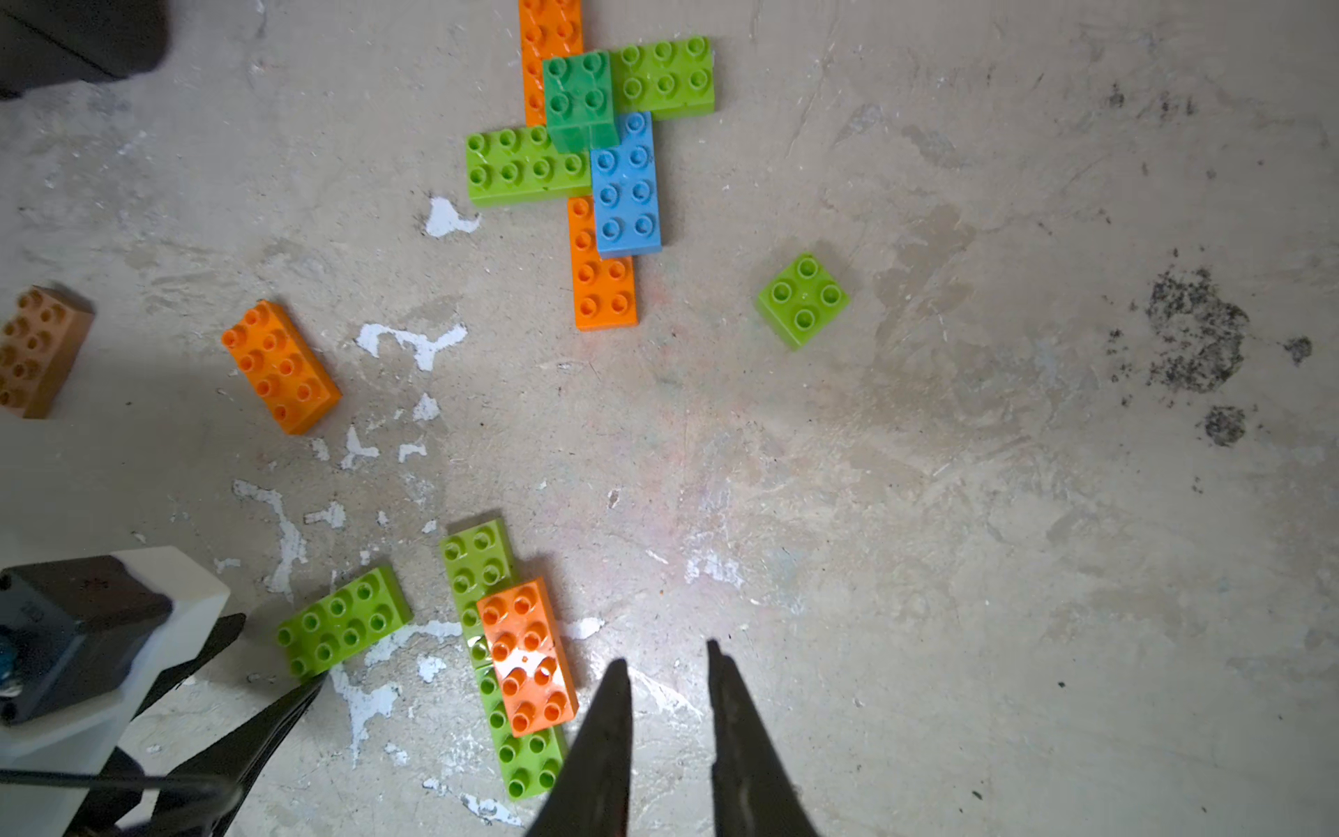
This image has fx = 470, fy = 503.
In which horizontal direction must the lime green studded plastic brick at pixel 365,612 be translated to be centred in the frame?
right
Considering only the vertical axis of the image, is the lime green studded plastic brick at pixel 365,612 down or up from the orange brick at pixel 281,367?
down
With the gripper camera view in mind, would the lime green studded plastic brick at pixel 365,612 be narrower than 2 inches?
yep
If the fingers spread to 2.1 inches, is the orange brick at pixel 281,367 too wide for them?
nope
